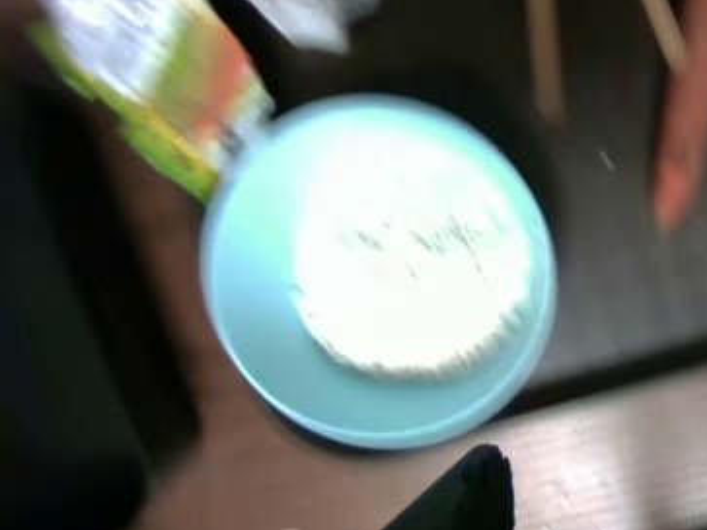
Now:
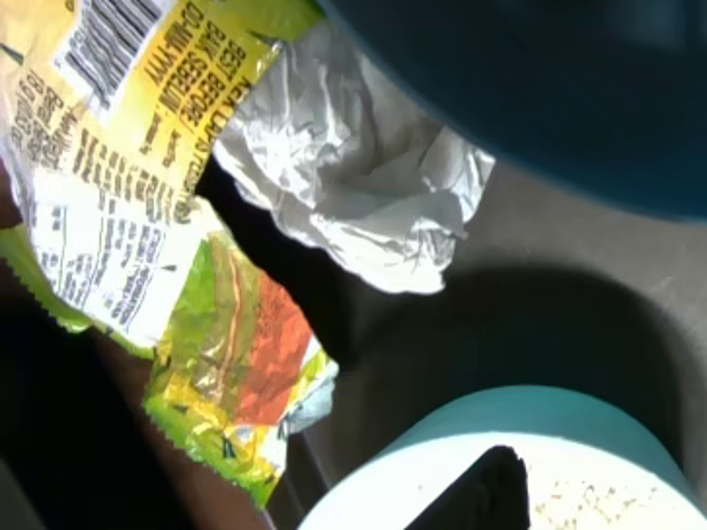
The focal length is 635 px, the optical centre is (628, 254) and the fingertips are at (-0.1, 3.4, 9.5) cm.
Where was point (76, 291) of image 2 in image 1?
[87, 52]
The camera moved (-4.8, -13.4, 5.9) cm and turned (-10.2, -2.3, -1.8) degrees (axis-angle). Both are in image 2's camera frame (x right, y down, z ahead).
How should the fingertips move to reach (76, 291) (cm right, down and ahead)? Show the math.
In image 1: (87, 52)
Lens distortion: small
Corrected for the turn = (87, 52) rotated by (10.2, 2.3, 1.8) degrees = (98, -90)
Shift in y = -90 - 291 = -381 px
Pixels from centre = -90 - 254 = -344 px
Depth = (focal length × move down - pixels from centre × move ahead) / shift = (635 × (-13.4) - (-344) × 5.9) / (-381) = (-8509 - (-2029.6)) / (-381) = -6479.4 / (-381) = 17.0 cm
Right of the camera ≈ -15.0 cm
Down from the camera ≈ 1.0 cm
Offset = (right, down, depth) - fingertips = (-15.0, 1.0, 17.0) - (-0.1, 3.4, 9.5) = (-14.9, -2.4, 7.5) cm
Between the fingers? no
